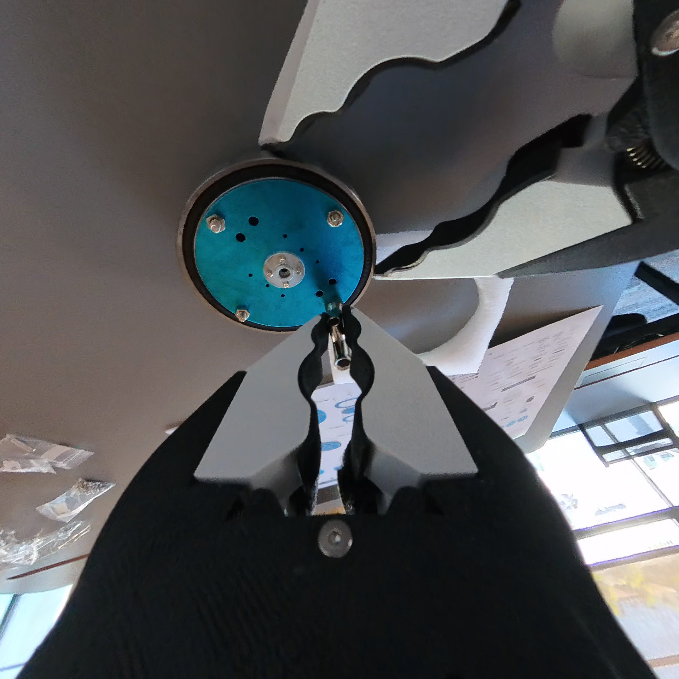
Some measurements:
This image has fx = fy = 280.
Which is more close to camera, pixel x=520, y=125 or pixel x=4, y=300?

Pixel x=520, y=125.

Report the depth value at pixel x=188, y=363. Use cm.

~21.5 cm.

What's the 3D distance pixel x=188, y=363 to pixel x=644, y=538 (cm)?

~384.0 cm.

Which is more close to camera, pixel x=402, y=208 or pixel x=102, y=387?

Pixel x=402, y=208.

